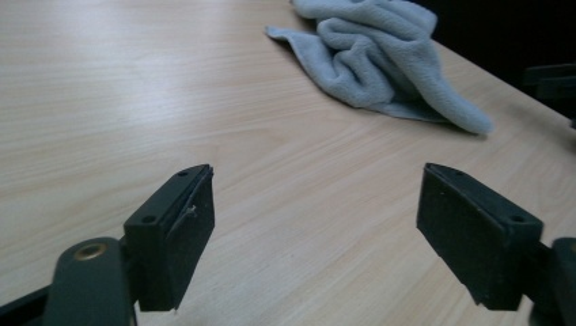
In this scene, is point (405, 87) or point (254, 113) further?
point (405, 87)

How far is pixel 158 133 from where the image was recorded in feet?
0.671

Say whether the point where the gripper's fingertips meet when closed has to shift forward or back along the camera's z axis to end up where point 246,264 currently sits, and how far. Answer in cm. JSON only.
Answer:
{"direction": "forward", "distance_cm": 4.7}

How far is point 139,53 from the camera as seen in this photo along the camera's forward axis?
0.862 feet

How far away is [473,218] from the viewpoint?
7.3 cm

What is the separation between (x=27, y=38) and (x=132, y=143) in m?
0.143

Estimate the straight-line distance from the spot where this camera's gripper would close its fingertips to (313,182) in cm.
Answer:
10.5

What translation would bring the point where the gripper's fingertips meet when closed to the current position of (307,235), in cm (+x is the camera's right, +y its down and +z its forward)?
(0.3, 3.8, 7.2)

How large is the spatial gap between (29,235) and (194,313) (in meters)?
0.087

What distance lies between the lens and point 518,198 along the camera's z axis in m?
0.285

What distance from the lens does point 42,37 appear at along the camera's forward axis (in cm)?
24.1

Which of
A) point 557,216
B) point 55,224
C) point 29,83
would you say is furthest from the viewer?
point 557,216

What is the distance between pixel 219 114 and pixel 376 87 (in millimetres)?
170

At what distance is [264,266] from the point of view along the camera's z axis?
0.163m

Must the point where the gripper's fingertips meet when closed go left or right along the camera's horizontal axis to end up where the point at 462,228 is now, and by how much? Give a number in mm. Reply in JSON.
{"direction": "right", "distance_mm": 36}

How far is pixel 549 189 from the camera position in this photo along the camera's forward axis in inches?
12.34

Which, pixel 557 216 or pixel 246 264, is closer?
pixel 246 264

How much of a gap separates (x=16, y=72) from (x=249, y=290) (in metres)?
0.220

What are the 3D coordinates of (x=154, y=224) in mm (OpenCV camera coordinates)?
(-29, 13, 64)

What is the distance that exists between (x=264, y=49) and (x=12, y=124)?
246 millimetres

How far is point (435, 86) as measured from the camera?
303mm

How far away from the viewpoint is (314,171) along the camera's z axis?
0.743 ft

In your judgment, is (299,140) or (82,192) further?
(299,140)

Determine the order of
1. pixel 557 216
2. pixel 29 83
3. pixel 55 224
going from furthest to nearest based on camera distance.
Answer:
pixel 557 216
pixel 29 83
pixel 55 224

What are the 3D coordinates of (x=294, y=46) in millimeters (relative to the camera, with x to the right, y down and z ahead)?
(7, -135, 341)

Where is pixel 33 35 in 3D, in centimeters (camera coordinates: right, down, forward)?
(-20.8, -10.4, 23.9)

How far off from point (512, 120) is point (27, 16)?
1.919 feet
